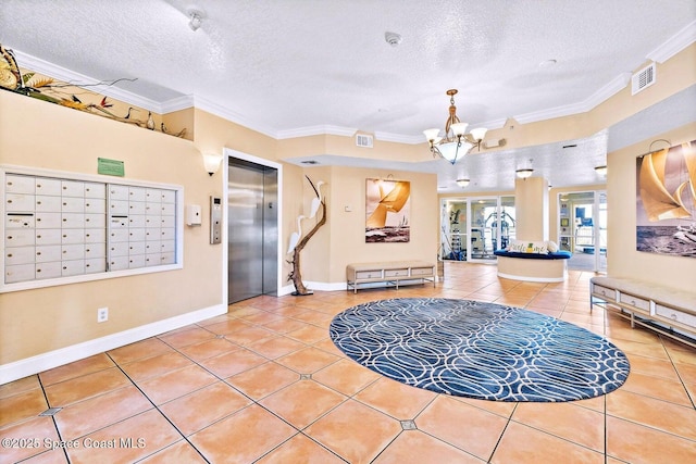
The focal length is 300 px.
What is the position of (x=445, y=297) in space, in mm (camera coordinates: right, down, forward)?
(1802, 1208, 5543)

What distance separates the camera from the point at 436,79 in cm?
347

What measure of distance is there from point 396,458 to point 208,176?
3.91m

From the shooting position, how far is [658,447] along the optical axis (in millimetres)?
1790

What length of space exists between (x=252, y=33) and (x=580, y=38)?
2.96 meters

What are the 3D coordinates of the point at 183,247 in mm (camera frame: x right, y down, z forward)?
(-2148, 199, 3904)

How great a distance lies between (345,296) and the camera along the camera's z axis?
5.55 meters

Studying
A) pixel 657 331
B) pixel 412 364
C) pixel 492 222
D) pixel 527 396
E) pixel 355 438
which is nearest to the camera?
pixel 355 438

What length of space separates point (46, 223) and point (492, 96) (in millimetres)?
5106

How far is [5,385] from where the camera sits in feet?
8.21

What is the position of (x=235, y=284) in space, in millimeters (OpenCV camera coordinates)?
(-1888, 876, 5023)

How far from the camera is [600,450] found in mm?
1767

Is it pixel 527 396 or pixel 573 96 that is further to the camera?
pixel 573 96

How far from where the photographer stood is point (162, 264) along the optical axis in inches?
147

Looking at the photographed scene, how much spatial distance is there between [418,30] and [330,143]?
8.81 ft

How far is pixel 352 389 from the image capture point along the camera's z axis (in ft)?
7.97

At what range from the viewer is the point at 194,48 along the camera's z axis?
293cm

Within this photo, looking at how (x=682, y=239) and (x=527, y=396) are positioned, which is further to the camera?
(x=682, y=239)

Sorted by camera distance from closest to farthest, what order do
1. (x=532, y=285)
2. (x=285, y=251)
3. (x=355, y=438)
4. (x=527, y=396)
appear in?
1. (x=355, y=438)
2. (x=527, y=396)
3. (x=285, y=251)
4. (x=532, y=285)

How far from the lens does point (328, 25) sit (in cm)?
257

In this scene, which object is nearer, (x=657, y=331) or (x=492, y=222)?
(x=657, y=331)

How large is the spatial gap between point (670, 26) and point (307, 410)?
4.30 m

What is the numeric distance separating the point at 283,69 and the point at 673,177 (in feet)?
15.9
